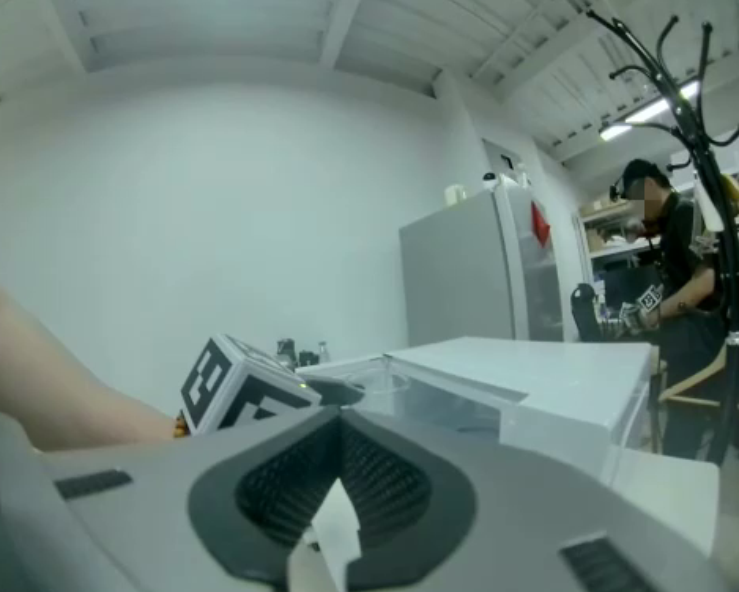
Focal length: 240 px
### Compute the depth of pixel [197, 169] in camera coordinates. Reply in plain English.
Pixel [197, 169] lies at roughly 33.4 inches from the camera.

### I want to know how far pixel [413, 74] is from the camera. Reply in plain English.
The camera sees pixel [413, 74] at a depth of 57.6 inches.

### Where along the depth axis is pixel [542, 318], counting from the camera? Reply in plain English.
Judging by eye, pixel [542, 318] is 29.9 inches from the camera.

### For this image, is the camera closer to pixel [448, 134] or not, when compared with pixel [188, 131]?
no

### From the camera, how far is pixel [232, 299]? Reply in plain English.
From the lens, pixel [232, 299] is about 35.0 inches away.

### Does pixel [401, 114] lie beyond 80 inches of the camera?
no

